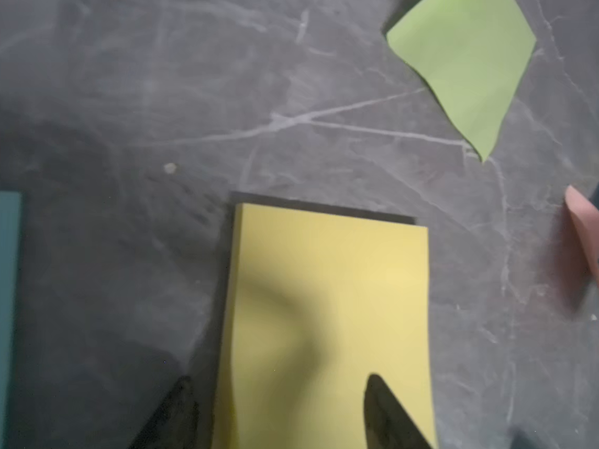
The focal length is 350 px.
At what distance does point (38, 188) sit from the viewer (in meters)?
0.078

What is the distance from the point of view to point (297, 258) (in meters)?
0.108

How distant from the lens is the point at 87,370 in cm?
8.7

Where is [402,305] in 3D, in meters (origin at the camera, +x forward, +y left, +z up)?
(0.131, -0.037, -0.027)

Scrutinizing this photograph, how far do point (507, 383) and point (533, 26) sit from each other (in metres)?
0.164

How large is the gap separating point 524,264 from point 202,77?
0.560 ft

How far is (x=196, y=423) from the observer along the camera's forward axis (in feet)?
0.248

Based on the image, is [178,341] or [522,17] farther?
[522,17]

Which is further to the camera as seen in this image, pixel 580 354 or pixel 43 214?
pixel 580 354

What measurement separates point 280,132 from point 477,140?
3.80 inches

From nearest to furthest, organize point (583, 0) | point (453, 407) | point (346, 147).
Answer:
point (346, 147), point (453, 407), point (583, 0)

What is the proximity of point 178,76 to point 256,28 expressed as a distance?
1.12 inches

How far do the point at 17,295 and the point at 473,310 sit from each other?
6.42 inches

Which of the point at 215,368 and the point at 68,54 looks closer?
the point at 68,54

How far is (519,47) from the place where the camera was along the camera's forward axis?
0.549 ft

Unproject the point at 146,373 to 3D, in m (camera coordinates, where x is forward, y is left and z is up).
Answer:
(0.094, 0.040, -0.036)

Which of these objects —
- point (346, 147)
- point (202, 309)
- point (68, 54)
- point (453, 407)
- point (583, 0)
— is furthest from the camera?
point (583, 0)

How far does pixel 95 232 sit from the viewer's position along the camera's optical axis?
0.279 ft

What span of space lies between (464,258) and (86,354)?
142 mm

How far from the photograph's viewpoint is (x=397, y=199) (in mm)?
134

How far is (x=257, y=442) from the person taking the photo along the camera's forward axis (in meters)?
0.099

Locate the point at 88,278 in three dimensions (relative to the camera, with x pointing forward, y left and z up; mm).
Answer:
(85, 52, -12)

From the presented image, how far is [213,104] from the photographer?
0.318ft
